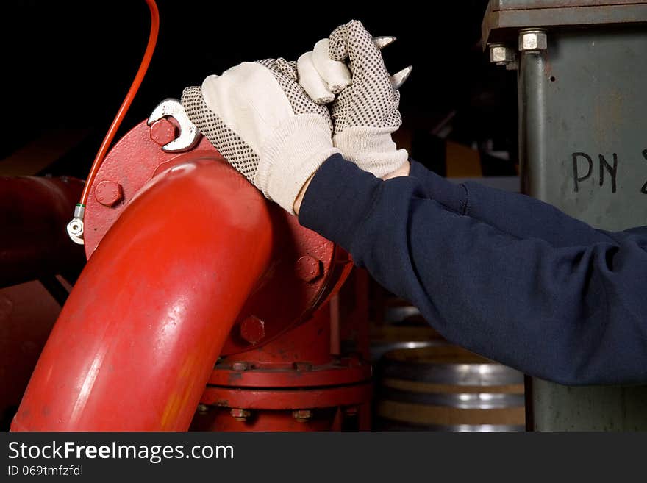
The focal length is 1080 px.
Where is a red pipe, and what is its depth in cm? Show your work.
Location: (153, 306)
Endpoints: (67, 429), (241, 178)
Size in the image = sqrt((241 - 67)^2 + (429 - 178)^2) = 305 px
Real size ≈ 33.2 cm
Depth = focal length * real size / size in the image = 1080 * 33.2 / 305 = 117.6 cm
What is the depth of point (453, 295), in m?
1.14
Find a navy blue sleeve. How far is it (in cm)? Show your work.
Location: (511, 211)
Endpoints: (409, 174), (621, 239)
Size in the image = sqrt((621 - 409)^2 + (239 - 174)^2) = 222 px
Real size ≈ 28.9 cm
Depth = focal length * real size / size in the image = 1080 * 28.9 / 222 = 140.6 cm
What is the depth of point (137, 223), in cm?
121.8
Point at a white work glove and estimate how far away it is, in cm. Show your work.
Location: (264, 126)
Endpoints: (209, 76), (312, 173)
Size in the image = sqrt((312 - 209)^2 + (173 - 76)^2) = 141 px
Real size ≈ 16.5 cm
Depth = focal length * real size / size in the image = 1080 * 16.5 / 141 = 126.4 cm
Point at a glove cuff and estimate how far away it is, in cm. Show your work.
Location: (292, 157)
Endpoints: (267, 197), (320, 115)
Size in the image = sqrt((320 - 267)^2 + (197 - 115)^2) = 98 px
Real size ≈ 11.0 cm
Depth = focal length * real size / size in the image = 1080 * 11.0 / 98 = 121.2 cm
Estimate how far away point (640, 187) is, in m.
1.45
